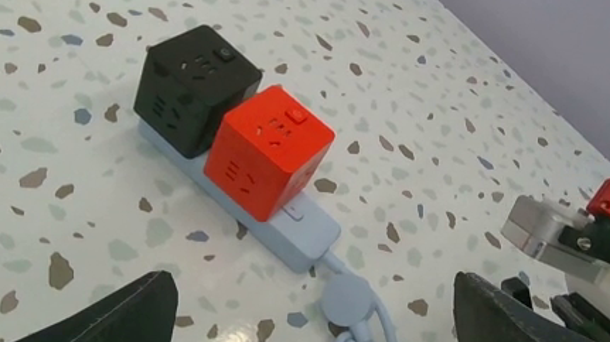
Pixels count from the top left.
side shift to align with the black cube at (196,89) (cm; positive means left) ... 9
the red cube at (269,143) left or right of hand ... left
